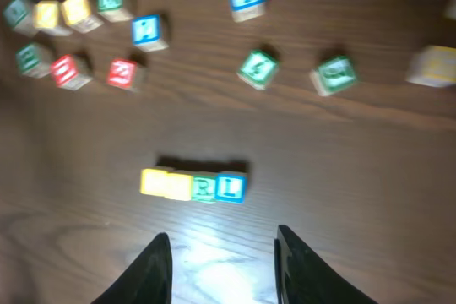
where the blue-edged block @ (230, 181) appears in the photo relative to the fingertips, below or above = Above
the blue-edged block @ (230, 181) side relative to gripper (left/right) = Right
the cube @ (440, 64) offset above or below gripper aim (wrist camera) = Up: 1.5 inches
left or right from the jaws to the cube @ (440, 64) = Right
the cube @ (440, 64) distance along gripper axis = 7.9 inches
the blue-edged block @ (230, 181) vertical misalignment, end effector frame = Down: 3.4 inches
